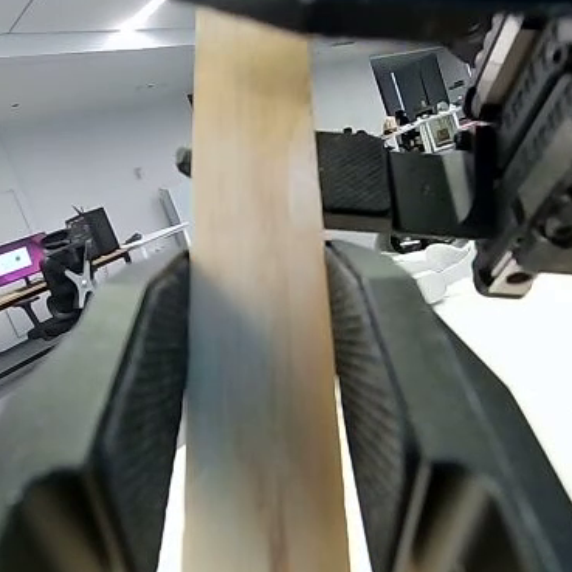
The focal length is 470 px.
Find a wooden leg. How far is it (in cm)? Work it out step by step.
Pixel: (247, 121)
Opposite edges: (192, 299), (327, 299)
Span in the image = 327 - 192 = 135 px
True span ~ 2.6 cm
Depth = focal length * true span / span in the image = 470 * 2.6 / 135 = 9.1 cm
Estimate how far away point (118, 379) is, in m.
0.060
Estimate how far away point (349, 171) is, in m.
0.152
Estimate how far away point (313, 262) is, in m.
0.089
